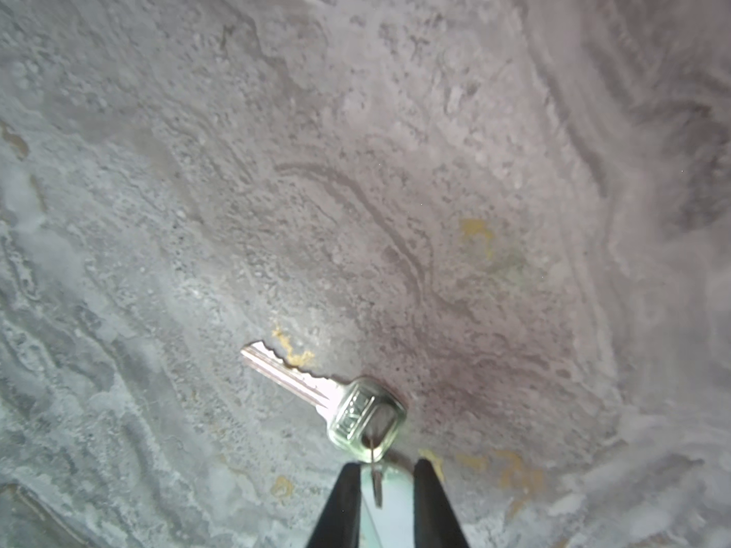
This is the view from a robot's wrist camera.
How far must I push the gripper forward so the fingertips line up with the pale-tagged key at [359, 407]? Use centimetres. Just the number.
1.7
